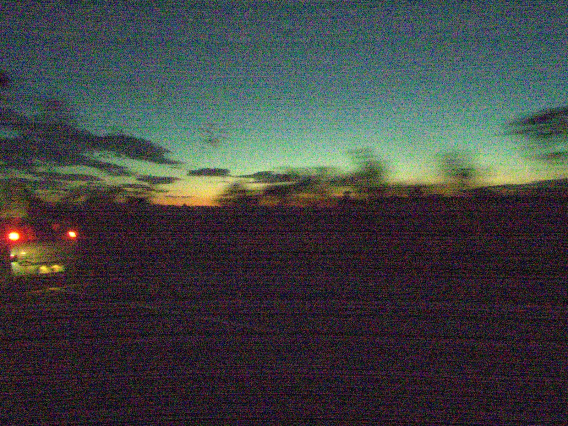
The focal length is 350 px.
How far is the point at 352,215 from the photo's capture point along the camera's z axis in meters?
17.6

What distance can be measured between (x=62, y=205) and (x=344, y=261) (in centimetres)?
2957

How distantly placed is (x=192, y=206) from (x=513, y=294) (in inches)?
884

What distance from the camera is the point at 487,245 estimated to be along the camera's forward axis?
12.3m

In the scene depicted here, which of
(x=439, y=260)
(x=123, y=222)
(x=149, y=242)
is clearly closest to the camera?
(x=439, y=260)

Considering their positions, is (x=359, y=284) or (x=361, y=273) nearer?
(x=359, y=284)

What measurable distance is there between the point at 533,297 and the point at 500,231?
26.9 feet

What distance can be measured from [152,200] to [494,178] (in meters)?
22.5

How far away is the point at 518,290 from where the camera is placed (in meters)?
8.11

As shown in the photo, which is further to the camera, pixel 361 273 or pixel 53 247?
pixel 361 273

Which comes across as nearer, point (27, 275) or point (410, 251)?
point (27, 275)

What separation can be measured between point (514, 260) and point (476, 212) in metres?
4.95

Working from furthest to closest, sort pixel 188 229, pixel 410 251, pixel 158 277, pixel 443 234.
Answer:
pixel 188 229 > pixel 443 234 > pixel 410 251 > pixel 158 277

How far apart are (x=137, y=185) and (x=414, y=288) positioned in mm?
23709

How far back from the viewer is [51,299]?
21.4 ft

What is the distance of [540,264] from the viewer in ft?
32.8

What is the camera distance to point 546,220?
1374 cm

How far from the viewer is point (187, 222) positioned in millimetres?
24378

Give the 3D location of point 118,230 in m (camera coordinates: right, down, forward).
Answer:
(-11.64, 1.19, 23.82)

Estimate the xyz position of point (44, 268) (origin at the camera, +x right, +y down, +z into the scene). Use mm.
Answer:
(-4872, 1081, 6793)

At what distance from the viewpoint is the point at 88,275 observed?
811 cm

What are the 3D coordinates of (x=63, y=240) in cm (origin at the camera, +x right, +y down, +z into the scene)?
(-472, 57, 717)

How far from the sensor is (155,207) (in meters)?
25.7
